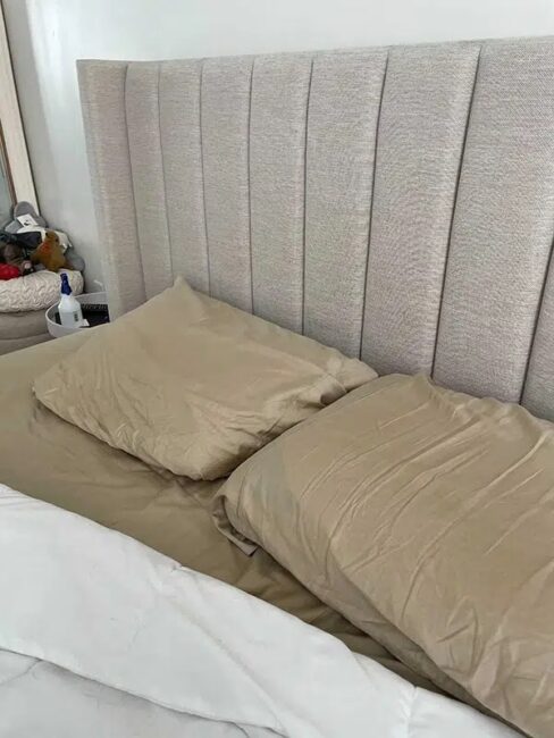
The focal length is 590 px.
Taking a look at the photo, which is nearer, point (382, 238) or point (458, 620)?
point (458, 620)

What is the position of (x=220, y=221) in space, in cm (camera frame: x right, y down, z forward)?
(-14, -36, 144)

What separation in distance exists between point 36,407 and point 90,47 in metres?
1.30

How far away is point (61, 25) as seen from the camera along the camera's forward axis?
6.66ft

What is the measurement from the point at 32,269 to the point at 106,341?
3.65 ft

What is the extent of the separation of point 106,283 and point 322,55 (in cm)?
98

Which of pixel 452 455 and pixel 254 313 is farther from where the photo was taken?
pixel 254 313

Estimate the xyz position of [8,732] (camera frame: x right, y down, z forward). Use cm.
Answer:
(-28, 38, 60)

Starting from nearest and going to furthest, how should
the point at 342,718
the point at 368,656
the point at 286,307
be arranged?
1. the point at 342,718
2. the point at 368,656
3. the point at 286,307

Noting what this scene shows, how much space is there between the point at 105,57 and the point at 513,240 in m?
1.54

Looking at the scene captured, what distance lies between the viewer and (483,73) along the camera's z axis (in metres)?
0.90

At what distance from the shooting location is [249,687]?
0.63 meters

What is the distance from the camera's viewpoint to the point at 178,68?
142 cm

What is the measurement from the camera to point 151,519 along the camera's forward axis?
1.00m

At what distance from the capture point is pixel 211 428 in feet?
3.43

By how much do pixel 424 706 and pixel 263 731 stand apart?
0.17 metres

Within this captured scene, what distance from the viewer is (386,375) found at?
1.17 m

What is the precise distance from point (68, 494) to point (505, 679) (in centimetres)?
78

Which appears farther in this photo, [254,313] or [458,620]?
[254,313]

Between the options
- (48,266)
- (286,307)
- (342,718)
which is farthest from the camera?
(48,266)

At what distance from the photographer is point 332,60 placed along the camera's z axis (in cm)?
110

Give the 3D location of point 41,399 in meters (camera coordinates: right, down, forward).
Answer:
(-0.52, 0.07, 1.28)

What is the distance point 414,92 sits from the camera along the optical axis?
38.9 inches
